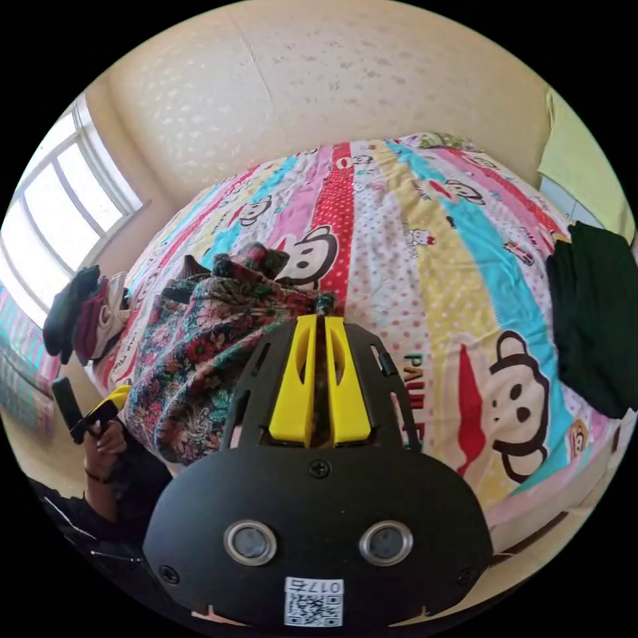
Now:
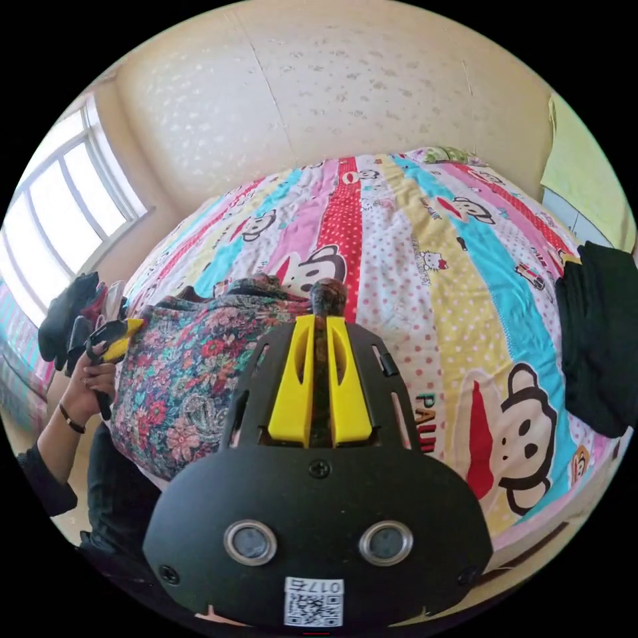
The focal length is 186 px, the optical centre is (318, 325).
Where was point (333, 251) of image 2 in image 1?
[326, 231]
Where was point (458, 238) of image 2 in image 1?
[447, 217]
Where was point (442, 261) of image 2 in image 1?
[430, 237]
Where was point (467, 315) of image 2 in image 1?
[454, 285]
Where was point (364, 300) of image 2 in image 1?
[355, 272]
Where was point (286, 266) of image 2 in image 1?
[283, 246]
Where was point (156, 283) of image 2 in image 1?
[157, 271]
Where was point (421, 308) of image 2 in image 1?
[408, 279]
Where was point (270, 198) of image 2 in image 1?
[265, 185]
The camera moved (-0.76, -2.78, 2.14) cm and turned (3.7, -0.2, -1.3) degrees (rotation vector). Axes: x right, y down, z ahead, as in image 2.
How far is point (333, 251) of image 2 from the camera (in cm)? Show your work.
In image 1: (326, 231)
Lens distortion: too large to triangulate
Depth by eye ~ 38.2 cm
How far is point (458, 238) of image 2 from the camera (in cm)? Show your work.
In image 1: (447, 217)
Lens distortion: too large to triangulate
Depth by eye ~ 32.6 cm
